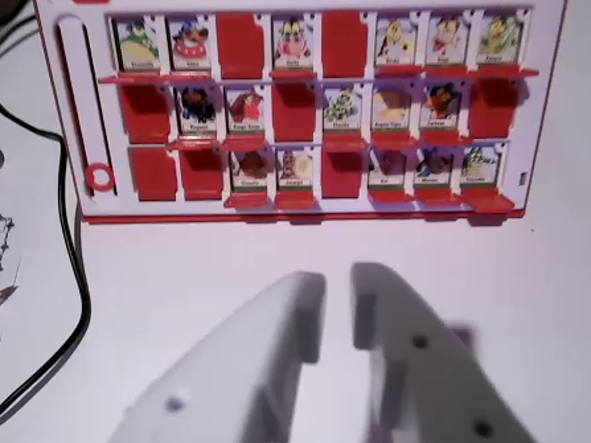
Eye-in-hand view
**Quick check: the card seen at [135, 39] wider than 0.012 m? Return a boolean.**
true

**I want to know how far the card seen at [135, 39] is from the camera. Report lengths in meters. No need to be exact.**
0.27 m

